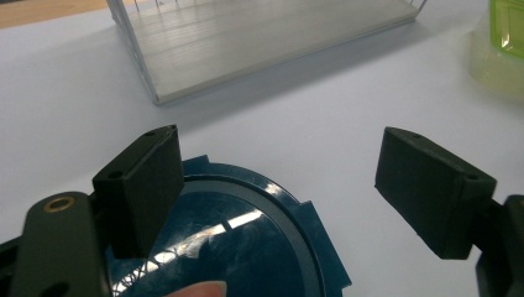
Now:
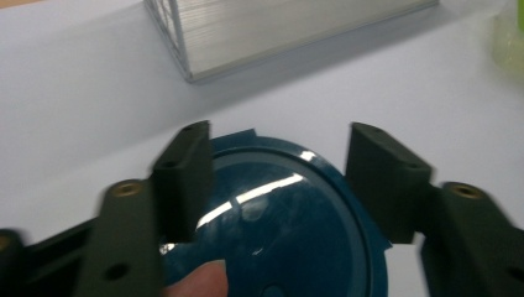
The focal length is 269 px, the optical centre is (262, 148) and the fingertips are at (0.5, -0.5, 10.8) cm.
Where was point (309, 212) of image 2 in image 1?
[259, 246]
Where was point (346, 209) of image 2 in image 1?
[302, 242]
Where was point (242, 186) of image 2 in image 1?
[188, 218]
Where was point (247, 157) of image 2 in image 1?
[197, 186]
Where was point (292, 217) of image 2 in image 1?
[240, 252]
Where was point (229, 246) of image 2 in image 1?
[166, 289]
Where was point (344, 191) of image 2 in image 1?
[300, 221]
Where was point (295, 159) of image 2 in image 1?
[249, 187]
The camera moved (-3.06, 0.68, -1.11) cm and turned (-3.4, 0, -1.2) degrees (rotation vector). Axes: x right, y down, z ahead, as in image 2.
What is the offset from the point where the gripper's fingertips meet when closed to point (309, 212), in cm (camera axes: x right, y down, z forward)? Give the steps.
In image 1: (259, 246)
Lens distortion: small
Without the rotation = (259, 246) rotated by (3.4, 0, 1.2) degrees = (257, 228)
Shift in x = 257 - 309 = -52 px
Pixels from centre = 257 - 262 = -5 px
Depth = (focal length × move right - pixels from centre × move ahead) / shift = (269 × (-3.06) - (-5) × (-1.11)) / (-52) = (-823.14 - 5.55) / (-52) = -828.69 / (-52) = 15.9 cm
Right of the camera = (x - centre x) × depth / focal length = (309 - 262) × 15.9 / 269 = 2.8 cm
Down from the camera = (y - centre y) × depth / focal length = (212 - 148) × 15.9 / 269 = 3.8 cm
Offset = (right, down, depth) - fingertips = (2.8, 3.8, 15.9) - (0.5, -0.5, 10.8) = (2.3, 4.3, 5.1) cm
Is that point where the fingertips would close? no
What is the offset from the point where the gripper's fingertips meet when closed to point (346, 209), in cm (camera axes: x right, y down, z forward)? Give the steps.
In image 1: (302, 242)
Lens distortion: small
Without the rotation = (302, 242) rotated by (3.4, 0, 1.2) degrees = (299, 225)
Shift in x = 299 - 346 = -47 px
Pixels from centre = 299 - 262 = 37 px
Depth = (focal length × move right - pixels from centre × move ahead) / shift = (269 × (-3.06) - 37 × (-1.11)) / (-47) = (-823.14 - (-41.07)) / (-47) = -782.07 / (-47) = 16.6 cm
Right of the camera = (x - centre x) × depth / focal length = (346 - 262) × 16.6 / 269 = 5.2 cm
Down from the camera = (y - centre y) × depth / focal length = (209 - 148) × 16.6 / 269 = 3.8 cm
Offset = (right, down, depth) - fingertips = (5.2, 3.8, 16.6) - (0.5, -0.5, 10.8) = (4.7, 4.3, 5.8) cm
Is that point where the fingertips would close? no
